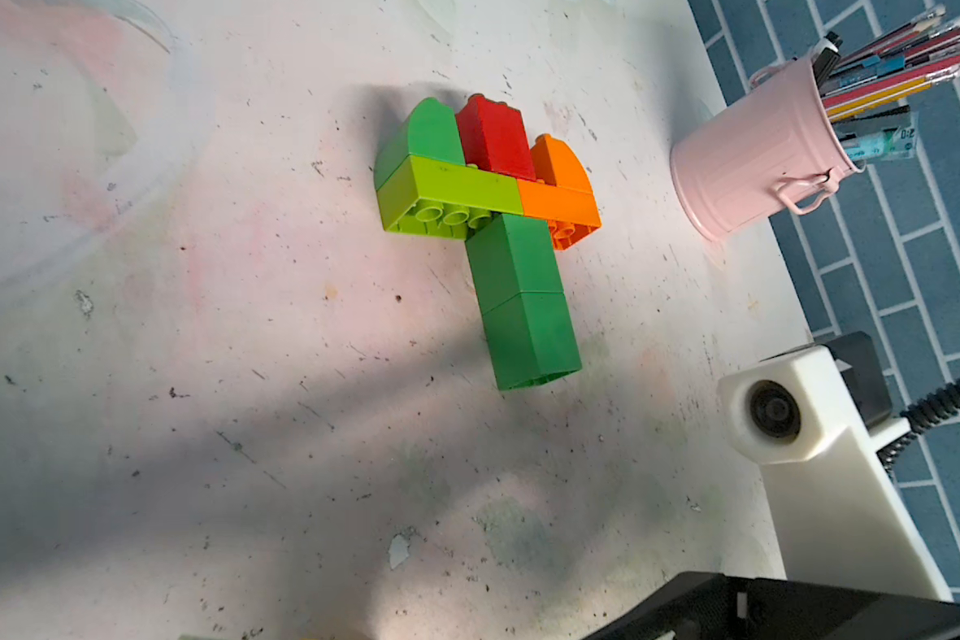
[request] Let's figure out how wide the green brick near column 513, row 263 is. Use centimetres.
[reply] 4.4 cm
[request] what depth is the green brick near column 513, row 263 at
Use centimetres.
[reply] 26.8 cm
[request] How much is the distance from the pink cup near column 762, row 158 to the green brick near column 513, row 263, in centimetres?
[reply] 26.7 cm
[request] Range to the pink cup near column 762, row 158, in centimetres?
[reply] 41.8 cm
